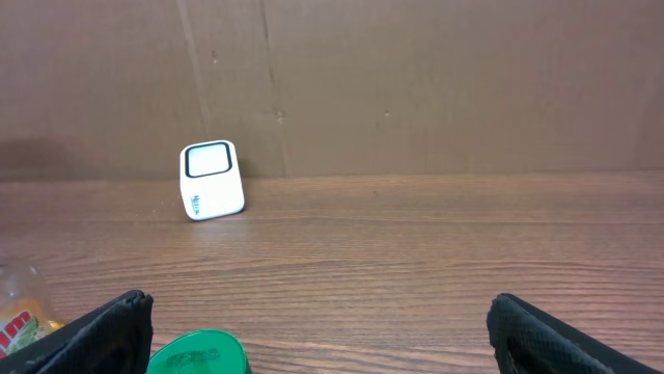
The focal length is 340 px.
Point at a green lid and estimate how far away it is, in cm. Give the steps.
Position in the image: (205, 352)
Edges: (158, 351), (244, 351)
Apparent size = 244 − 158 = 86 px
Physical size ≈ 5.5 cm
Depth = focal length × physical size ÷ apparent size = 340 × 5.5 ÷ 86 = 21.7 cm
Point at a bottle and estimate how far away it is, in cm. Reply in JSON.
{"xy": [28, 321], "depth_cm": 22.7}
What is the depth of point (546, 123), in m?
0.548
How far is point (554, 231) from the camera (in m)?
0.434
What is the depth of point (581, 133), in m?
0.548
